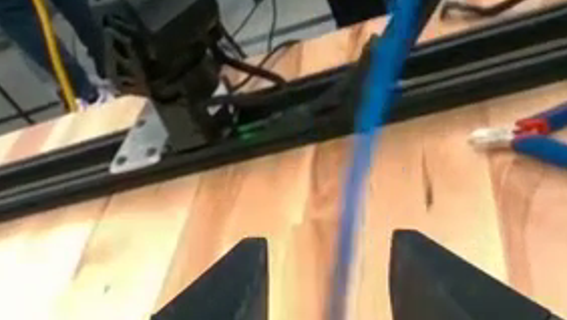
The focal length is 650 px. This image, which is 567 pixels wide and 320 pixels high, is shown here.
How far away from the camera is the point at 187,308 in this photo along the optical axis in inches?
2.91

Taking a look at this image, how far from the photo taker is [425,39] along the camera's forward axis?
1.785 ft

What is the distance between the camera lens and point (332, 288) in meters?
0.372

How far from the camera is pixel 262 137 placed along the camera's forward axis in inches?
19.75

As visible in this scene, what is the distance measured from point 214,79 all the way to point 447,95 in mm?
180

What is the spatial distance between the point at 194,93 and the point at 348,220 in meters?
0.169

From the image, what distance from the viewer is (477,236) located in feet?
1.181

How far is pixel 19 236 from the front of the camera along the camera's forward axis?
0.564 meters

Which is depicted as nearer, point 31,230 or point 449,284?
point 449,284

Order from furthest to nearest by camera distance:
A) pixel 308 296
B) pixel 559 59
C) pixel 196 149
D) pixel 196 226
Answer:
pixel 196 149
pixel 196 226
pixel 559 59
pixel 308 296

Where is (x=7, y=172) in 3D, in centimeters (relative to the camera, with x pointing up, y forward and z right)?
(-1.2, 63.9, -27.3)

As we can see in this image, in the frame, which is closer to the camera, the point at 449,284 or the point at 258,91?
the point at 449,284

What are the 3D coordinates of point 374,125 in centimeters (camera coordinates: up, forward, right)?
(2.5, 47.6, 6.6)

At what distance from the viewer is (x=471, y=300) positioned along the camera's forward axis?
77 millimetres

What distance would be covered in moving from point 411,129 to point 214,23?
0.168m

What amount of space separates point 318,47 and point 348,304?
0.320 m

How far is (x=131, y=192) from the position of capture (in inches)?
21.51
